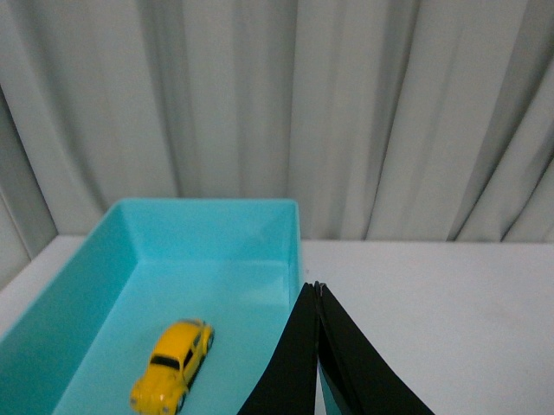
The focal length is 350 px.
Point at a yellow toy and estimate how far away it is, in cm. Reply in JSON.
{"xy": [158, 393], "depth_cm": 29.4}
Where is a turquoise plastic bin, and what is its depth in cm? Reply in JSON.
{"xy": [162, 261], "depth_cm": 50.0}
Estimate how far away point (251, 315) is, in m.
0.418
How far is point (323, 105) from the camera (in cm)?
42.6
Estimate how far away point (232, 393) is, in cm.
33.0
